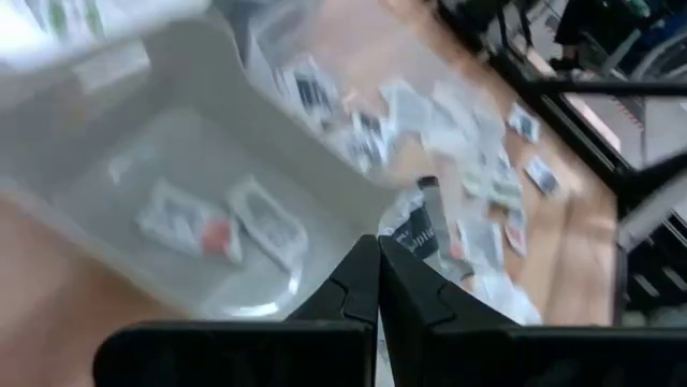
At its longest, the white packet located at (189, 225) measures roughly 6.2 cm.
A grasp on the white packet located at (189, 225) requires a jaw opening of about 3.4 cm.
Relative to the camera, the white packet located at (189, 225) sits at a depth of 21.5 cm.
